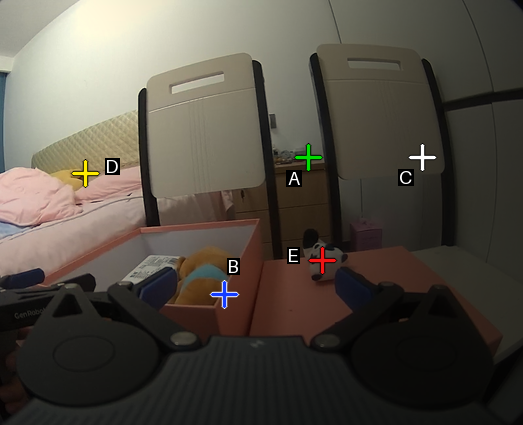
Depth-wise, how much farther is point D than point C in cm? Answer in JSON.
{"value_cm": 90.9}

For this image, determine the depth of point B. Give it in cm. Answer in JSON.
{"value_cm": 21.9}

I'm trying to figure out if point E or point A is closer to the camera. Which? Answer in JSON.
{"value": "point E"}

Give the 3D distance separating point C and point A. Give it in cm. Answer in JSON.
{"value_cm": 91.9}

